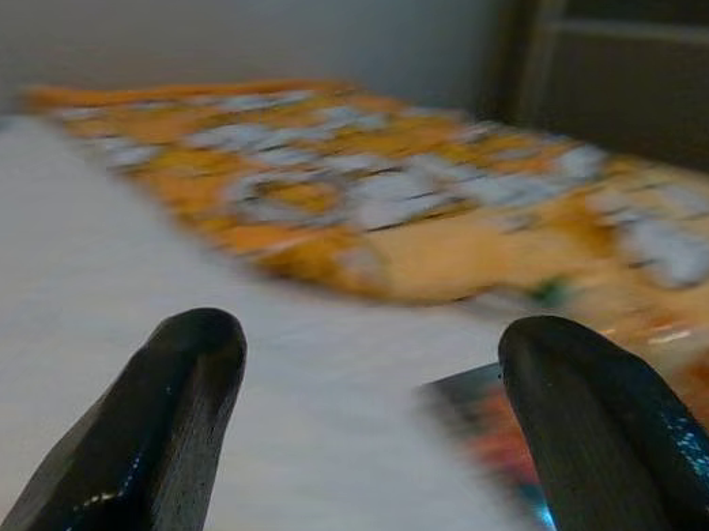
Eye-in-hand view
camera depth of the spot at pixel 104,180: 29 in
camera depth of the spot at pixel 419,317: 19 in
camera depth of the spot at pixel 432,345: 18 in
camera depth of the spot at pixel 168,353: 3 in
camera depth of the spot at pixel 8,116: 38 in
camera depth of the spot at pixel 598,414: 3 in
